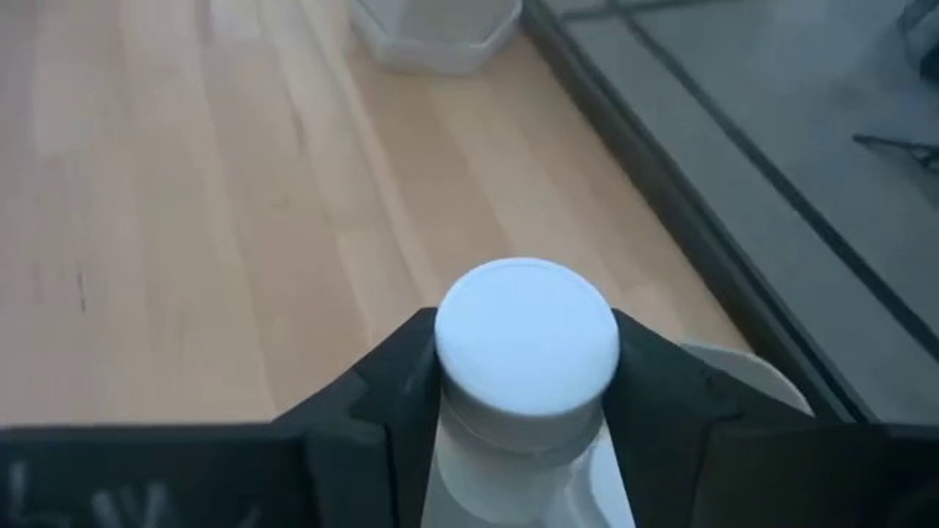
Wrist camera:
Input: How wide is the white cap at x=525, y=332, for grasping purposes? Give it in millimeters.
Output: That'd be about 35 mm.
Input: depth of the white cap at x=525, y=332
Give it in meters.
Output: 0.097 m or so.
